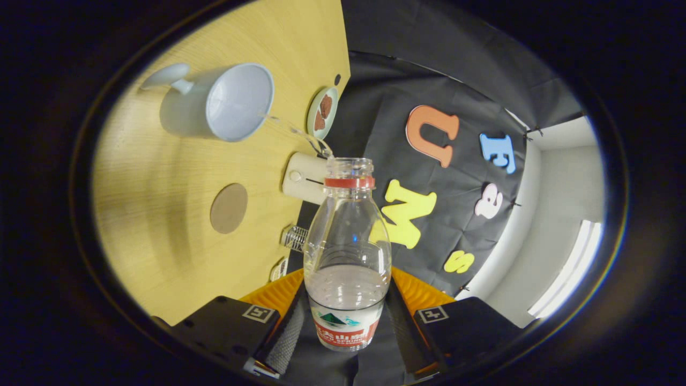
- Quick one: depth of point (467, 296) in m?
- 1.091 meters.
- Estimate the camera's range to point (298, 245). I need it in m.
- 0.602 meters.
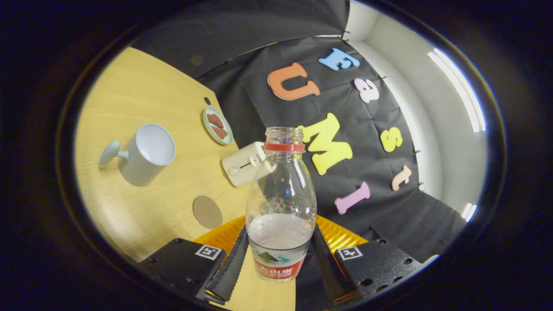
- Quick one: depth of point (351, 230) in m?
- 0.891 meters.
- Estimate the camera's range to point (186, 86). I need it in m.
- 0.471 meters.
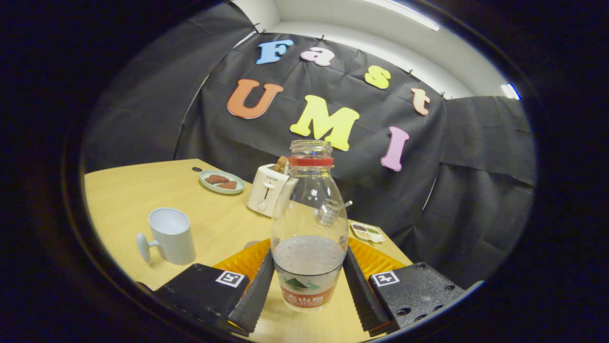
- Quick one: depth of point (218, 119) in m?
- 0.770 meters.
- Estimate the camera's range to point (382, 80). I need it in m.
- 0.829 meters.
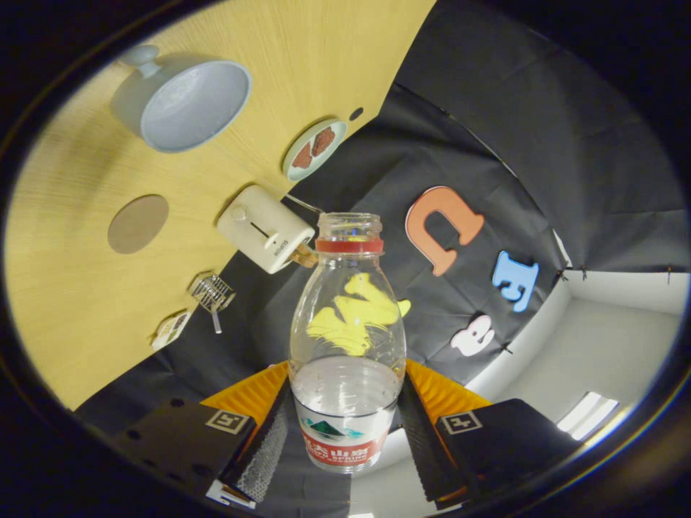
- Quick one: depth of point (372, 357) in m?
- 0.092 meters.
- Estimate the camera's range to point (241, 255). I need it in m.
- 0.739 meters.
